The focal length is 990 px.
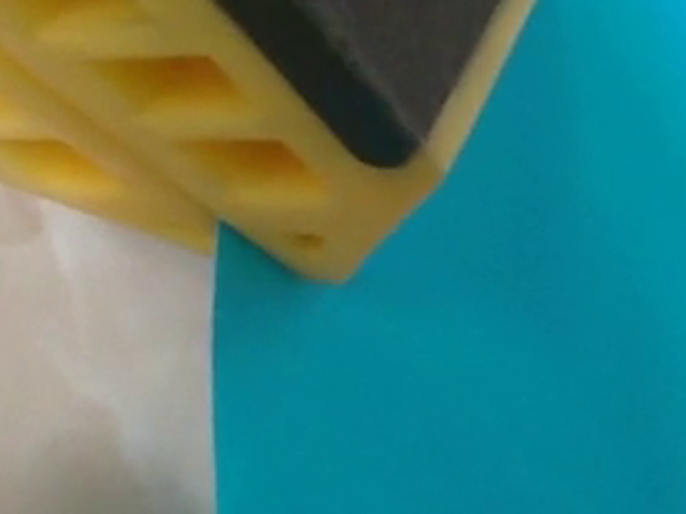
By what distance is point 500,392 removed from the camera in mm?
136

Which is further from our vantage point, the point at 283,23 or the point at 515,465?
the point at 515,465

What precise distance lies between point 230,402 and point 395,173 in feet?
0.21

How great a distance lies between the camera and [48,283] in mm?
125

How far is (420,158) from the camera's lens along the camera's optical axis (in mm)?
61

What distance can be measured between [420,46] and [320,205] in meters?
0.02

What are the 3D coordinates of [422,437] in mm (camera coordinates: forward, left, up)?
(130, -10, -24)

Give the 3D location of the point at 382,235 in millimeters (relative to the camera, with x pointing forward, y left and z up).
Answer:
(77, -3, 2)

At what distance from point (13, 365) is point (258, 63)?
8.2 cm

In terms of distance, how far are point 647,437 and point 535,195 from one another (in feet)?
0.12

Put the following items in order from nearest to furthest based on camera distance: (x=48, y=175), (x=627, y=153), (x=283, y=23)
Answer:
(x=283, y=23) < (x=48, y=175) < (x=627, y=153)

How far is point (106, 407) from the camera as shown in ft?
0.40

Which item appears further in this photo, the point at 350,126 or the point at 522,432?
the point at 522,432

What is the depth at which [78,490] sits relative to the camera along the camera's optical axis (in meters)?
0.12

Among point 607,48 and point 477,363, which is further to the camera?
point 607,48

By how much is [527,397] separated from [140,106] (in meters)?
0.09

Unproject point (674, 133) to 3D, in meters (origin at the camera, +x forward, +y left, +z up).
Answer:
(0.158, -0.052, 0.020)

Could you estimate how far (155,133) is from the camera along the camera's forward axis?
0.216 ft

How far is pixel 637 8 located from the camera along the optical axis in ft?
0.53

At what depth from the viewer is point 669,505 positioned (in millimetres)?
143

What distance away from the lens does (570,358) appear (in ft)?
0.47

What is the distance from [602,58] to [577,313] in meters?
0.04

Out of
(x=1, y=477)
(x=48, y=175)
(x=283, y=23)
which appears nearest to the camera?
(x=283, y=23)
